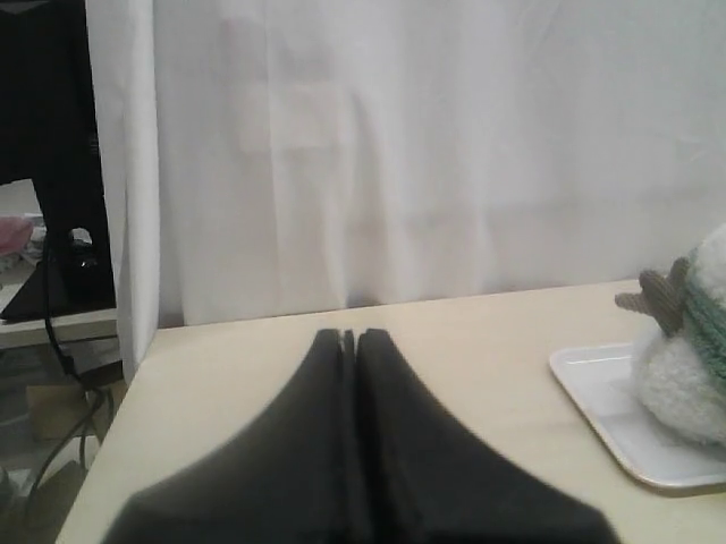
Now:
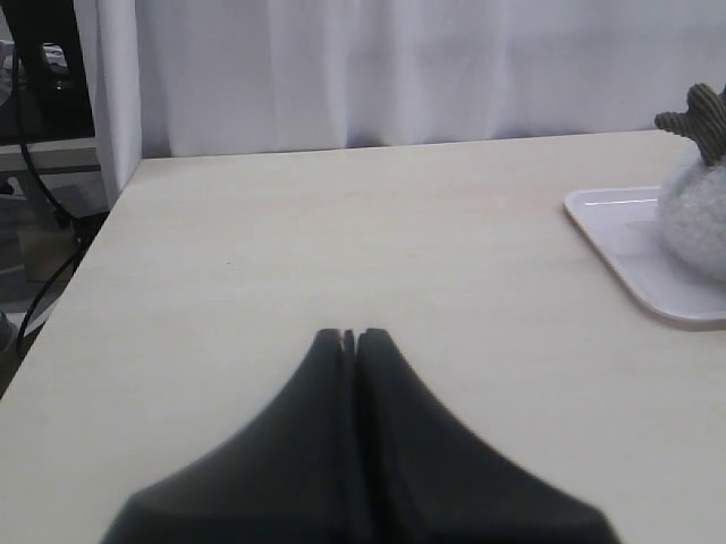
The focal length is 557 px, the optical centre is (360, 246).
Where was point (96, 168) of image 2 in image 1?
[114, 337]
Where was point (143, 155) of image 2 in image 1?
[159, 326]
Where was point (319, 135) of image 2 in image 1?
[320, 298]
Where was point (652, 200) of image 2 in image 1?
[629, 357]
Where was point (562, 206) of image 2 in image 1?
[546, 366]
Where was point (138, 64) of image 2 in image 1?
[159, 246]
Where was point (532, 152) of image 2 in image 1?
[517, 307]
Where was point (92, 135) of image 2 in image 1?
[113, 307]
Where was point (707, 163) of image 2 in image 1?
[667, 335]
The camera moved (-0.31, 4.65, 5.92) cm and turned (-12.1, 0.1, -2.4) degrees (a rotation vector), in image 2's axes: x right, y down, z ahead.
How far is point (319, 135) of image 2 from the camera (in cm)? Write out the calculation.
Match in image 1: (320, 298)
Lens distortion: small
With the camera's turn undone = (320, 298) rotated by (12.1, -0.1, 2.4) degrees = (319, 178)
Parallax in y = 178 - 135 = 43 px
Pixels from centre = 178 - 246 = -68 px
Depth = (focal length · move down - pixels from centre · move ahead) / parallax = (557 · 4.65 - (-68) · 5.92) / 43 = (2590.05 - (-402.56)) / 43 = 2992.61 / 43 = 69.6 cm
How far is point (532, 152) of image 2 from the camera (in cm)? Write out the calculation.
Match in image 1: (517, 307)
Lens distortion: small
With the camera's turn undone = (517, 307) rotated by (12.1, -0.1, 2.4) degrees = (515, 195)
Parallax in y = 195 - 152 = 43 px
Pixels from centre = 195 - 246 = -51 px
Depth = (focal length · move down - pixels from centre · move ahead) / parallax = (557 · 4.65 - (-51) · 5.92) / 43 = (2590.05 - (-301.92)) / 43 = 2891.97 / 43 = 67.3 cm
